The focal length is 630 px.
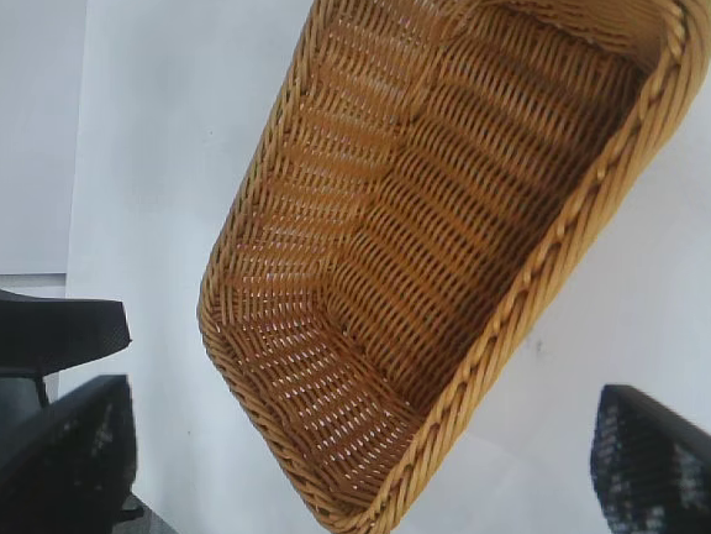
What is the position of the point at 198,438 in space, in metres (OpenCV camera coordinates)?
(-0.136, 0.149, 0.544)

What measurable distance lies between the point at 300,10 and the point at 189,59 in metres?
0.142

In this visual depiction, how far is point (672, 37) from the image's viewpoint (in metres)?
0.196

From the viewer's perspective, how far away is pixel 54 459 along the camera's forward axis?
3.59 inches

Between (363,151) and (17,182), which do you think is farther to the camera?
(17,182)

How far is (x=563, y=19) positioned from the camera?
0.294 metres

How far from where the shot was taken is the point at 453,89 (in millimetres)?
347

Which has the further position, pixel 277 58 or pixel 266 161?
pixel 277 58

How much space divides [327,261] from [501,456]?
0.161 metres

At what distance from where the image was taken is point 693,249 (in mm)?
265

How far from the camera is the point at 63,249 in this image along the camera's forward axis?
71.3 centimetres

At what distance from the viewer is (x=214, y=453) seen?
52.7cm

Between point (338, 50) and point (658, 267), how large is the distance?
0.628 feet

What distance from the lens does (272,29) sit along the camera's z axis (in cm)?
45.5

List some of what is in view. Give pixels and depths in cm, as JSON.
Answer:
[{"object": "empty basket", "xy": [435, 247], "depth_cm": 35.6}]

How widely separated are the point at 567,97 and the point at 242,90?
266 mm

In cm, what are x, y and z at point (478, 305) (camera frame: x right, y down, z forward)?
(6.7, 2.2, 33.7)

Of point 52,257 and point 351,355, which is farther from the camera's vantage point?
point 52,257
